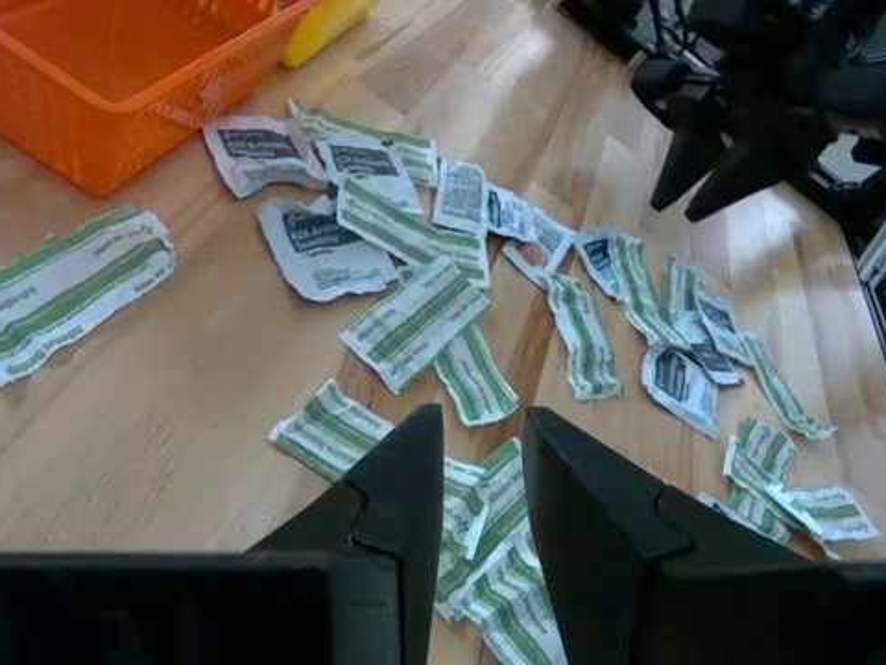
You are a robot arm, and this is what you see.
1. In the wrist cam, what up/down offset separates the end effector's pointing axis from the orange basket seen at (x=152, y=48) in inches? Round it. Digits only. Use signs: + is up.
3
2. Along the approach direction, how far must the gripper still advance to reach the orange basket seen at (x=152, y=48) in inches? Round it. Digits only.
9
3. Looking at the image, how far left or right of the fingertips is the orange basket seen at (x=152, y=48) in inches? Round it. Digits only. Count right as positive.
-6
